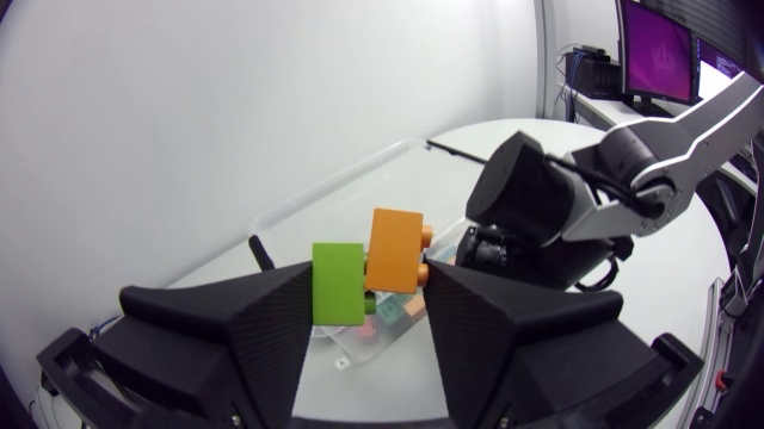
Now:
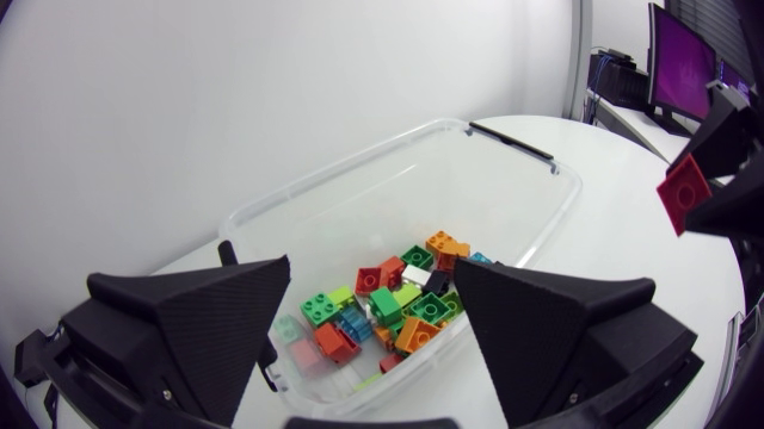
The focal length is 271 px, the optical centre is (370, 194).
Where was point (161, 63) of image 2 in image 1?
[180, 108]
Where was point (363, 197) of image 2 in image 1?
[350, 204]
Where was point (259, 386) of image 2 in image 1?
hidden
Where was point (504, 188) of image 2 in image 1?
[458, 188]
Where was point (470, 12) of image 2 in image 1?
[440, 33]
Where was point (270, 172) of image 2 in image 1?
[277, 191]
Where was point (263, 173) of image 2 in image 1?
[271, 192]
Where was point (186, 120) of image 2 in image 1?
[205, 154]
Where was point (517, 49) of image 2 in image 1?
[489, 59]
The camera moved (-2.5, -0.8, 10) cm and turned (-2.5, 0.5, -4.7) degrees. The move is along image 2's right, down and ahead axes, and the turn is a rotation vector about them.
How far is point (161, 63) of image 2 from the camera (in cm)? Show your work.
Same point in image 1: (180, 108)
Lens distortion: too large to triangulate
Depth by eye ~ 28.2 cm
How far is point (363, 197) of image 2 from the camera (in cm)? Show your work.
Same point in image 1: (350, 204)
Lens distortion: small
Corrected for the turn = (350, 204) rotated by (2.5, -0.5, 4.7) degrees = (347, 190)
Disparity in x = 347 - 363 = -16 px
Pixels from centre = 347 - 370 = -23 px
Depth = (focal length * move right - pixels from centre * move ahead) / disparity = (271 * (-2.5) - (-23) * 10) / (-16) = (-677.5 - (-230)) / (-16) = -447.5 / (-16) = 28.0 cm
